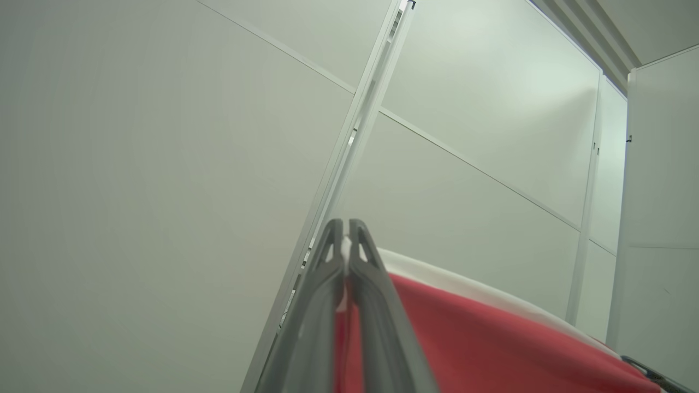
- For this image, is point (x=146, y=236) less than 110 cm away from the camera? Reply YES or NO.
- YES
- What is the range offset of point (x=504, y=120) behind point (x=318, y=29), in cm?
- roughly 19.7 cm
- how far is point (x=286, y=144) from point (x=345, y=150) in real life
[cm]
- roughly 13.6 cm
- How far back from the lens is point (x=101, y=203), in cm?
- roughly 51.8 cm
